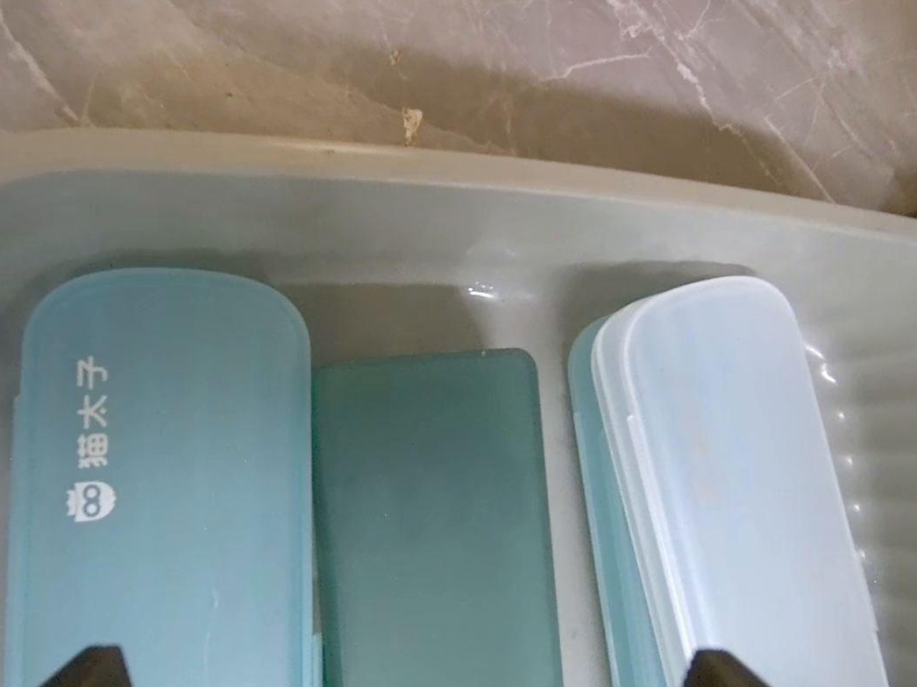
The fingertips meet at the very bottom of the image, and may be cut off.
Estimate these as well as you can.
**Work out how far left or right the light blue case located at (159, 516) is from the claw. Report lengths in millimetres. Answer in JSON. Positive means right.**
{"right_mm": -61}

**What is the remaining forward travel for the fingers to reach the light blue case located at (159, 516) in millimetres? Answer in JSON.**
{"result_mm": 55}

